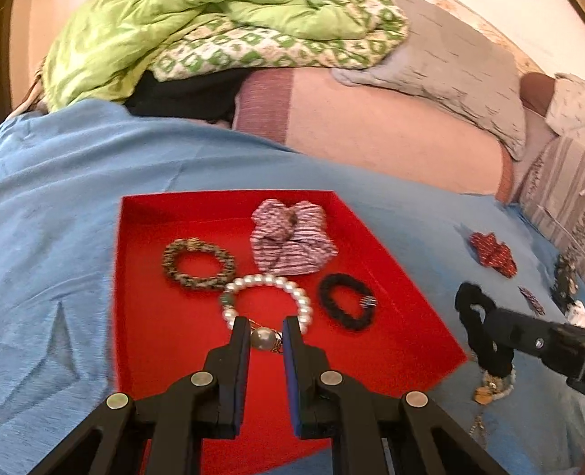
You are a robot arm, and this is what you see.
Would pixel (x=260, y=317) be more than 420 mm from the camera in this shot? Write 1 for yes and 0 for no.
0
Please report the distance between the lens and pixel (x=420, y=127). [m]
0.558 m.
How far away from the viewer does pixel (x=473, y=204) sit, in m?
0.579 m.
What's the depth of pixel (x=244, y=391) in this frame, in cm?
7.7 cm.
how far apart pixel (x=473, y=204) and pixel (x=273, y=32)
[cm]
59.7 cm.
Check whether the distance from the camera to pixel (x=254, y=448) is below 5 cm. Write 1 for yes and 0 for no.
0
